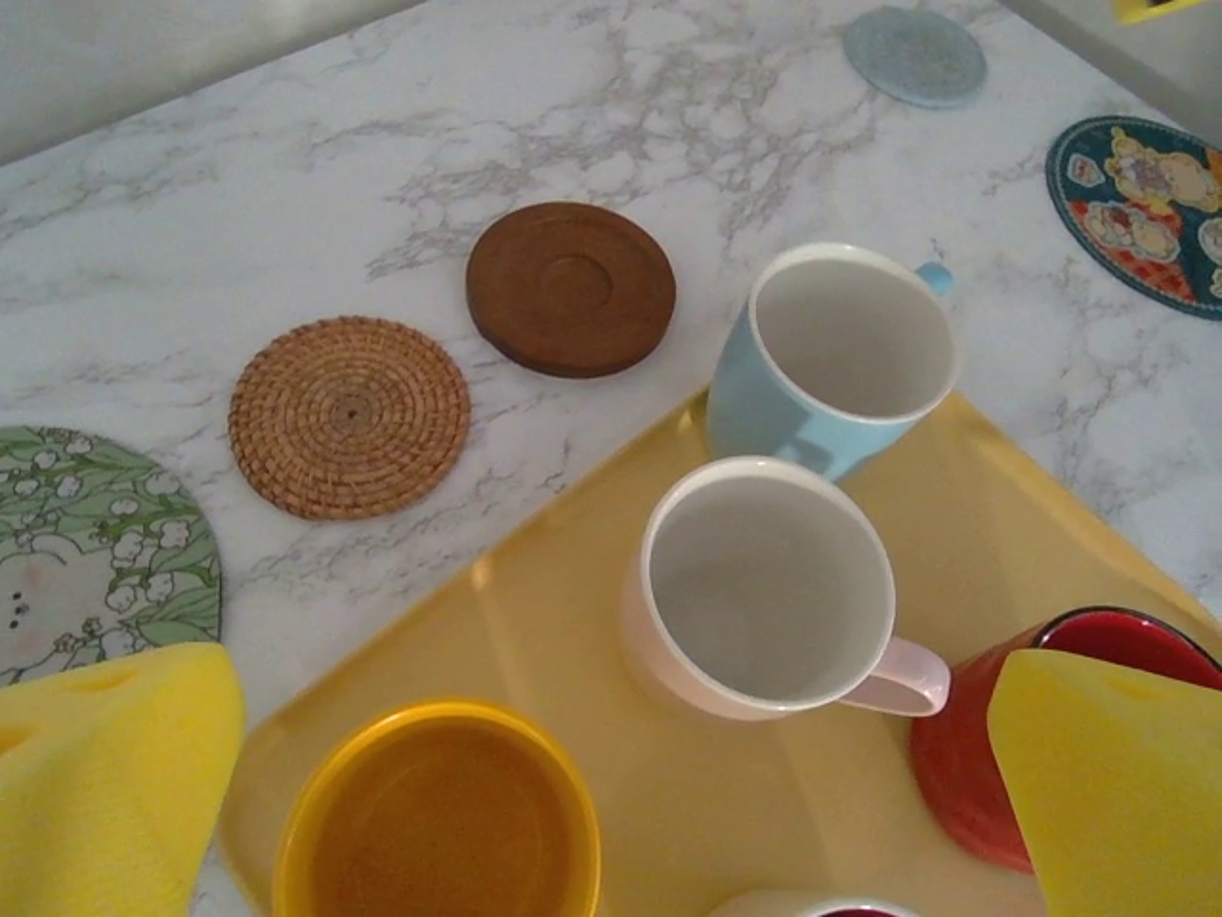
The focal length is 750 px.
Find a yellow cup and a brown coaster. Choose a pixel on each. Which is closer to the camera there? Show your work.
Yellow cup: pixel (447, 810), depth ≈ 27.0 cm
Brown coaster: pixel (350, 411), depth ≈ 34.5 cm
Comparison: 27.0 < 34.5
Answer: yellow cup
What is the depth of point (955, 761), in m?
0.28
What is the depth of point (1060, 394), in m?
0.42
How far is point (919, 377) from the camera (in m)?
0.29
